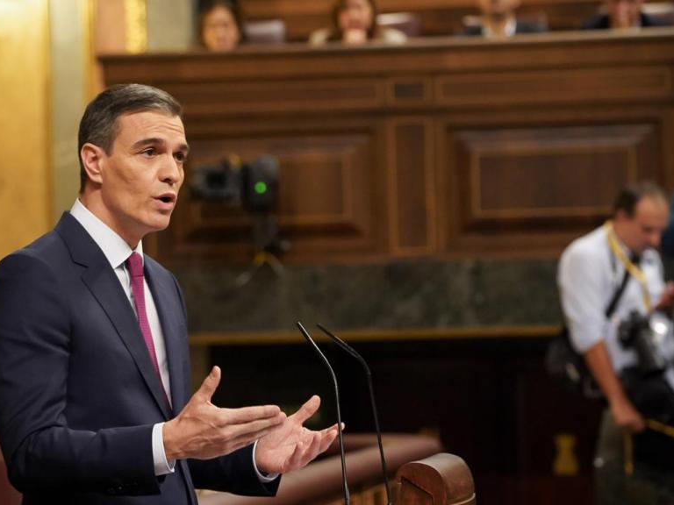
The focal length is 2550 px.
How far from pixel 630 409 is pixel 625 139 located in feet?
10.1

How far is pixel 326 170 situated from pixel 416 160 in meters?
0.42

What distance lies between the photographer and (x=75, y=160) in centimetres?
1225

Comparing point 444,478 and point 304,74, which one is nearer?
point 444,478

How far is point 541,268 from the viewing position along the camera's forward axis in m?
11.5

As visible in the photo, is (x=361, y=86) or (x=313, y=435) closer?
(x=313, y=435)

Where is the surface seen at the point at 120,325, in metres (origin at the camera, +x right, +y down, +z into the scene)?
(-0.30, 0.10, 3.56)

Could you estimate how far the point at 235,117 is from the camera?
39.0 ft

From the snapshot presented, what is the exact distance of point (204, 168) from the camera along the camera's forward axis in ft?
37.6

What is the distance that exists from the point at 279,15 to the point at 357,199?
16.3 ft

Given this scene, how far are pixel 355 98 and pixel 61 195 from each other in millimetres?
1582

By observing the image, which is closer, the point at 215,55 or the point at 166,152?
the point at 166,152

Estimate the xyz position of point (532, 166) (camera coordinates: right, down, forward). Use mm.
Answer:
(895, -396, 11696)

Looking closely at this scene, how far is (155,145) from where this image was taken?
12.1 feet

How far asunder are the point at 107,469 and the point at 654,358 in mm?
5522

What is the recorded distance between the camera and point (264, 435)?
335cm

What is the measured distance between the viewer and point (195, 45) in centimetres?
1507

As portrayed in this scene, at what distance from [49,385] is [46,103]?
9.19 metres

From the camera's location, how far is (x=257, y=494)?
3.85m

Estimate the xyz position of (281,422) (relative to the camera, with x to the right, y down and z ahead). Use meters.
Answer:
(-0.07, 0.21, 3.23)

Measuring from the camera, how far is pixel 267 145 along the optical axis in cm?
1191
